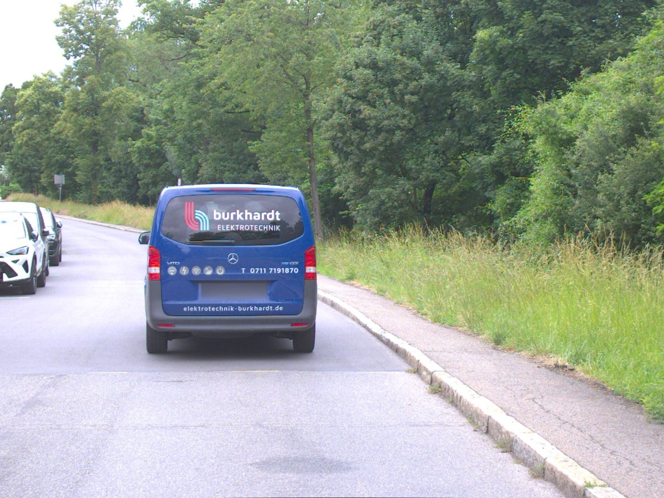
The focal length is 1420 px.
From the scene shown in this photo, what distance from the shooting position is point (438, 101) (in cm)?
4057

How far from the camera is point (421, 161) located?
40356mm

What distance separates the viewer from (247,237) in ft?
47.5

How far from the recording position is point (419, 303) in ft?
75.2

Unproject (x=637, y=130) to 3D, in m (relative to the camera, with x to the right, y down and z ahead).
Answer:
(4.91, -1.89, 22.84)

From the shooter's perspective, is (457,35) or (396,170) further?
(396,170)

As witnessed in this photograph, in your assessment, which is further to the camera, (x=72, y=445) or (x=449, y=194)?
(x=449, y=194)

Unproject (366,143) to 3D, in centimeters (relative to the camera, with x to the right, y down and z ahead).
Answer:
(100, -304, 4130)

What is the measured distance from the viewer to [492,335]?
1751cm

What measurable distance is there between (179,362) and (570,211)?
456 inches

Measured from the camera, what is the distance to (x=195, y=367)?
1432 cm

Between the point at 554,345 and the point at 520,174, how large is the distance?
2368cm

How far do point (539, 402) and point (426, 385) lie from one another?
2057 mm

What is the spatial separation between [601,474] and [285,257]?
6.86m

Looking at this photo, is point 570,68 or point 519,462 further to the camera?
point 570,68

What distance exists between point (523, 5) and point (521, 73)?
70.4 inches

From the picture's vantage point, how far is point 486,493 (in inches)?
318

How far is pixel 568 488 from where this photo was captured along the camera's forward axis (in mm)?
8135

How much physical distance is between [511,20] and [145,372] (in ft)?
93.3

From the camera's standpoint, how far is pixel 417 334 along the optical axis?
1709 centimetres

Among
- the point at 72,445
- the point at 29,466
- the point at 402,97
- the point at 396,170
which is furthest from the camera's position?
the point at 396,170

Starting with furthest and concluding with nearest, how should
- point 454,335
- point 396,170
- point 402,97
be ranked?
point 396,170, point 402,97, point 454,335

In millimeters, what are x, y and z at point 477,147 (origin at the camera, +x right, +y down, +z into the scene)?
(4345, -3013, 42557)
